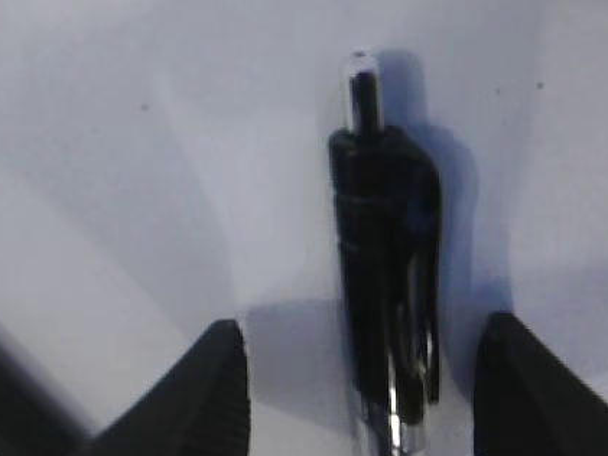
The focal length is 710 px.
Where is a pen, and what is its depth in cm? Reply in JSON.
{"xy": [384, 178], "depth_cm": 9.8}
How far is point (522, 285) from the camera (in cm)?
11.1
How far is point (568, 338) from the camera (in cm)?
11.4
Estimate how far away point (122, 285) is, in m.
0.12
